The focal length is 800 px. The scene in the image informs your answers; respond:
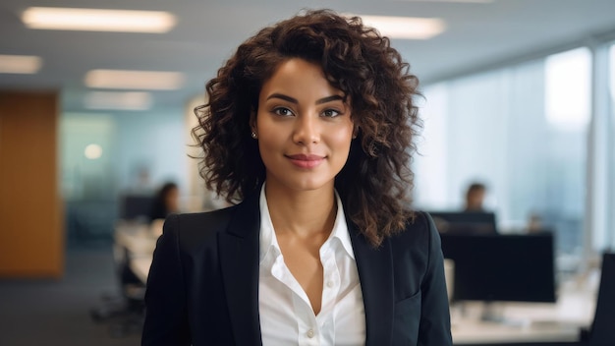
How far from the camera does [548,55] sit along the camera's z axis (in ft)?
28.1

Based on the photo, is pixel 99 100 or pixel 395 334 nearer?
pixel 395 334

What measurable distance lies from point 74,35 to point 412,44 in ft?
11.1

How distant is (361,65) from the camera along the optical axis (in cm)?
158

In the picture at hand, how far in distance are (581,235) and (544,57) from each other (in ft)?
6.45

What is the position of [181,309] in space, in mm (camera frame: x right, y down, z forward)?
(-256, 276, 1614)

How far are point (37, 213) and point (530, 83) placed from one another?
25.2 ft

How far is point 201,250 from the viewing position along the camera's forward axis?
1.59 meters

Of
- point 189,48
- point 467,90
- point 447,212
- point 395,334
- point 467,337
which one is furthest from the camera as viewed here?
point 467,90

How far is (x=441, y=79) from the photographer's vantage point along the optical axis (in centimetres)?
1141

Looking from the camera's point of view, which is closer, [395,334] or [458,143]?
[395,334]

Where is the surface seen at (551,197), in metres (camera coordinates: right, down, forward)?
(2.76, 0.27, 9.02)

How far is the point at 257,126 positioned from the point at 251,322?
1.29 feet

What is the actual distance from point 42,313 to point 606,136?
21.5 feet

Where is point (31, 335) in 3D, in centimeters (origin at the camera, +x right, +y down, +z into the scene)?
(-275, 162, 796)

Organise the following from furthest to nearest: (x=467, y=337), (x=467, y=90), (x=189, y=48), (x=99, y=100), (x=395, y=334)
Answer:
(x=99, y=100) → (x=467, y=90) → (x=189, y=48) → (x=467, y=337) → (x=395, y=334)

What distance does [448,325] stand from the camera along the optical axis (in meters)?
1.70

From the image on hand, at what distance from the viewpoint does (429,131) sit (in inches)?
475

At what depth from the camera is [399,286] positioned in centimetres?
163

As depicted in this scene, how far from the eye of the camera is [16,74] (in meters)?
10.6

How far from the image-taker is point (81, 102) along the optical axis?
52.1 ft

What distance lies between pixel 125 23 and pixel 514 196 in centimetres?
523

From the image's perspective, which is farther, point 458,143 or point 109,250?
point 109,250
